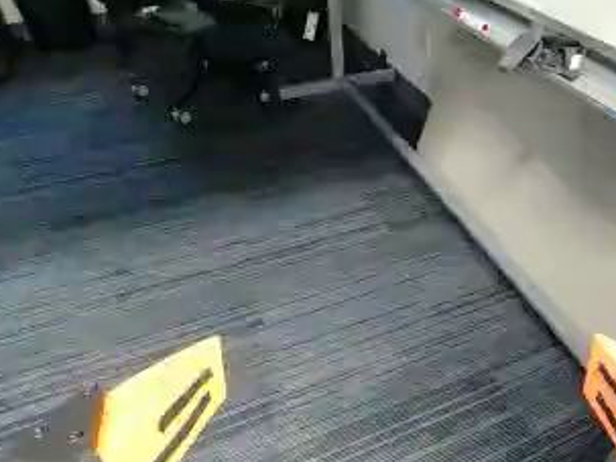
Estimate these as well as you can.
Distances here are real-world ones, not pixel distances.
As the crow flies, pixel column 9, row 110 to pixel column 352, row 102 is 1.5 metres.
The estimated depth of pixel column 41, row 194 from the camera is 1.8 metres.
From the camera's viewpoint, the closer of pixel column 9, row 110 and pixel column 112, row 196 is pixel column 112, row 196.
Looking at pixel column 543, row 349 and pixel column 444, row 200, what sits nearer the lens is pixel column 543, row 349.
